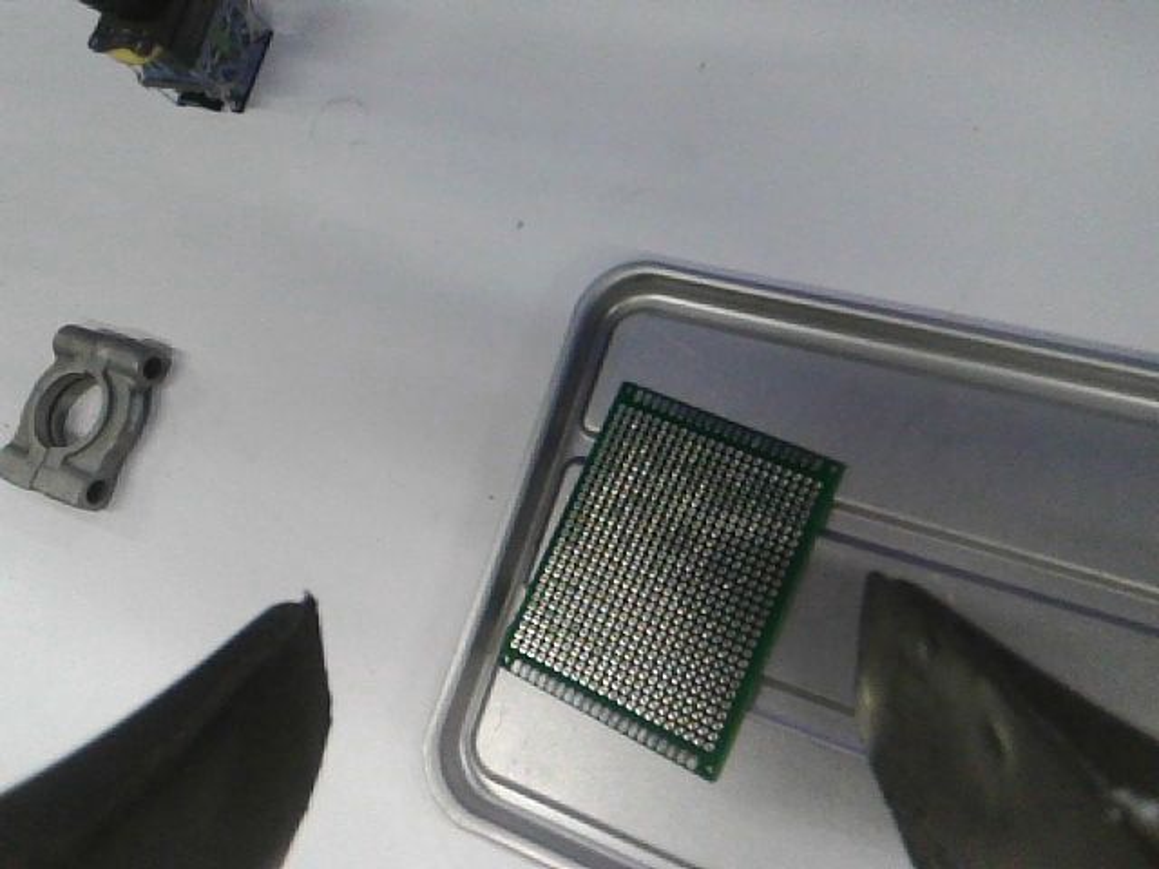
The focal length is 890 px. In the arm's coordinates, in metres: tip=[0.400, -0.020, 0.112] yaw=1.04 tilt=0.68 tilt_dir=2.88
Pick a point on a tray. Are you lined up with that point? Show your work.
Tray: at (1000, 451)
Spot straight below the gripper: (690, 670)
Gap right in the picture ≈ 0.075 m
Gap up in the picture ≈ 0.048 m
Picture right, in the arm's axes = (cos(yaw), sin(yaw)) = (cos(1.04), sin(1.04)) = (0.506, 0.862)
Picture up, in the arm's axes = (-sin(yaw), cos(yaw)) = (-0.862, 0.506)
Move = gap right × picture right + gap up × picture up = 0.075 × (0.506, 0.862) + 0.048 × (-0.862, 0.506) = (-0.003, 0.089) m
Goal = tip + move = (0.400, -0.020) + (-0.003, 0.089) = (0.397, 0.069) m
Distance to move = √((-0.003)² + 0.089²) = 0.089 m
Lined up (within 0.02 m)? 0.089 ≥ 0.02, so no
